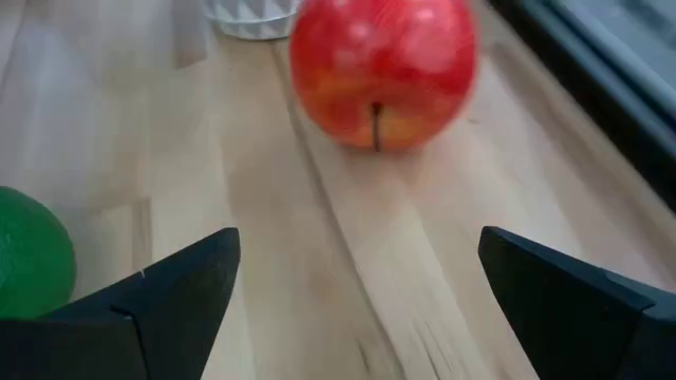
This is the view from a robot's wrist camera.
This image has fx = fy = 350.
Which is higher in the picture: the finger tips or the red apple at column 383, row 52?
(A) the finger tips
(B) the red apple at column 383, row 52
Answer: (B) the red apple at column 383, row 52
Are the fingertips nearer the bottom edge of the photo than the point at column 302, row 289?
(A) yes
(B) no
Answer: (B) no
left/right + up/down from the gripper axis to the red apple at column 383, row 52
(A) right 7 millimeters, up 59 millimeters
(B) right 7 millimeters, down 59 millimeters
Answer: (A) right 7 millimeters, up 59 millimeters
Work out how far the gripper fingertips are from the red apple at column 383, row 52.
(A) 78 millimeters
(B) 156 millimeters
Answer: (A) 78 millimeters
